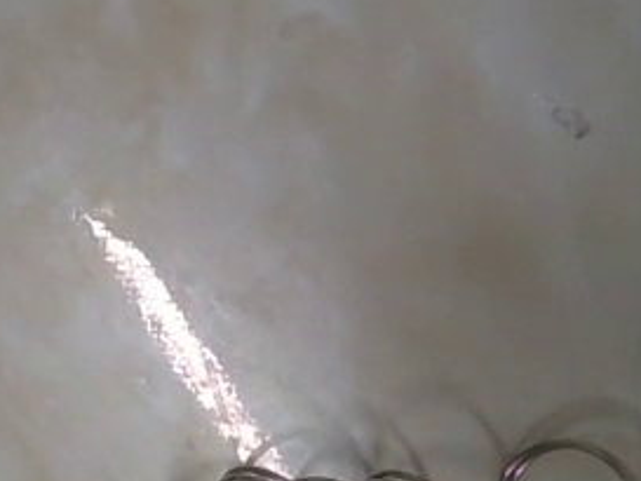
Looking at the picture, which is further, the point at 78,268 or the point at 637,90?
the point at 78,268

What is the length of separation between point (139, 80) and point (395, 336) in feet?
0.191

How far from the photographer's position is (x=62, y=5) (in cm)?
15.3

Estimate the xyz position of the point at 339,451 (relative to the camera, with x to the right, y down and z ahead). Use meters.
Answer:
(0.003, 0.033, 0.144)

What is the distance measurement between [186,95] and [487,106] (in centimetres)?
4.7

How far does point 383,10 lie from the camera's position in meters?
0.140

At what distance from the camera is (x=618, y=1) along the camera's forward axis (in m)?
0.132

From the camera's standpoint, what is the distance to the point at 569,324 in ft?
0.442

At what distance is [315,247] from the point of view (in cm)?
14.4

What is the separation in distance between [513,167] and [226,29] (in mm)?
49

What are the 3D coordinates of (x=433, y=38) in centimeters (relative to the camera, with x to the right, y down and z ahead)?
(1.6, -2.9, 13.8)

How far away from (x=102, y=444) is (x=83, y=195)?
43 mm

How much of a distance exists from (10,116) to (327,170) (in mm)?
57

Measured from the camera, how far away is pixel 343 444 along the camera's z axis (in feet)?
0.471

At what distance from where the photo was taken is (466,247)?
0.138 metres

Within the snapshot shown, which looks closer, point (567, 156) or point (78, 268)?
point (567, 156)

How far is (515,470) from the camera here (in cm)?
13.7

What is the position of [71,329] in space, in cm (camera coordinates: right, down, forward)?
(-4.3, 1.5, 15.5)

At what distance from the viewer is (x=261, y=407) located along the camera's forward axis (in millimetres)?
147

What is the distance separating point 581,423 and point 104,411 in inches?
3.02
